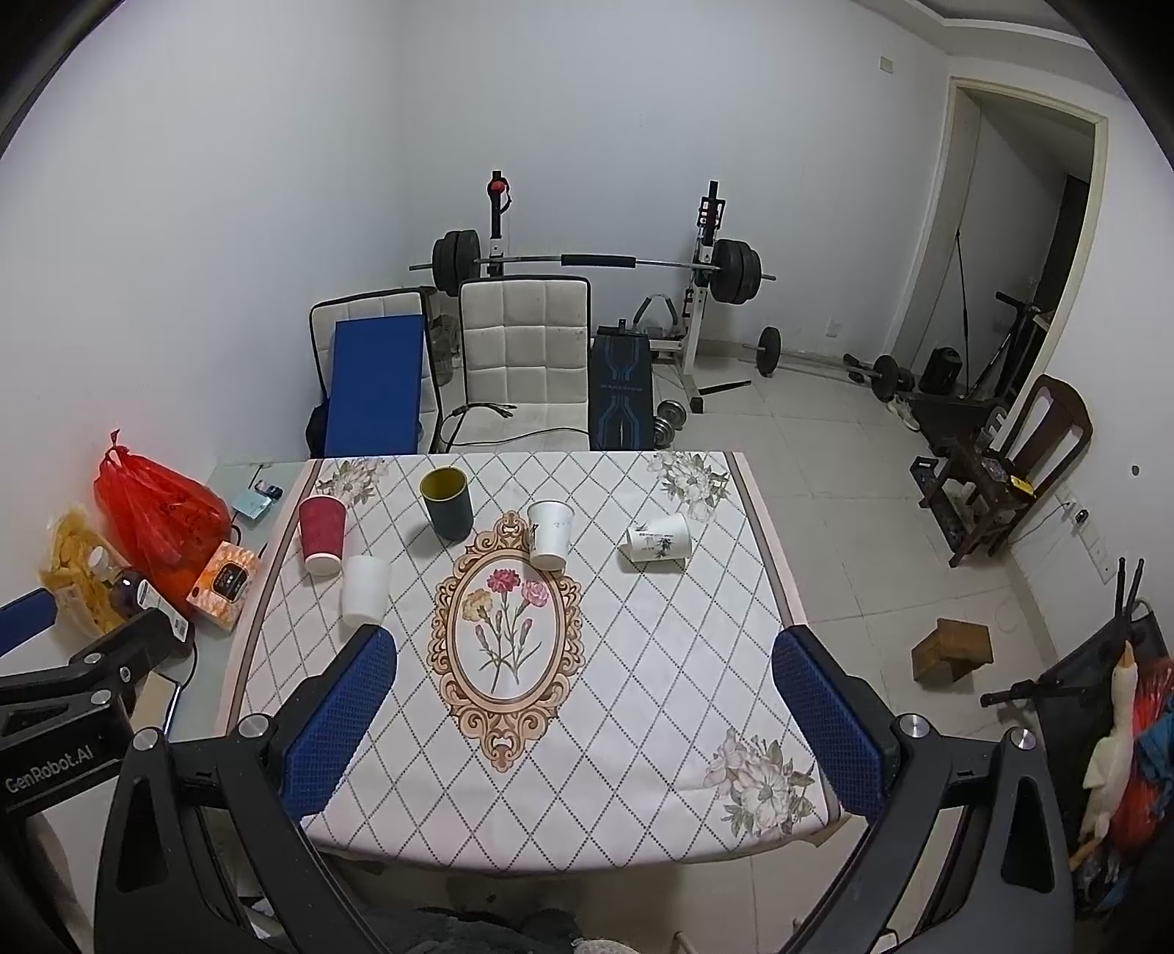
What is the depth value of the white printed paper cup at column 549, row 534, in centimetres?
About 65.6 cm.
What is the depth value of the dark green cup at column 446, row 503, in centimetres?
About 64.1 cm.
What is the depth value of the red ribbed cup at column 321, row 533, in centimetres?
About 63.3 cm.
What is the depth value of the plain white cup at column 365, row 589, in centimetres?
About 59.1 cm.
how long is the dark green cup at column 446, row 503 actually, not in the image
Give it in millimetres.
About 124 mm.
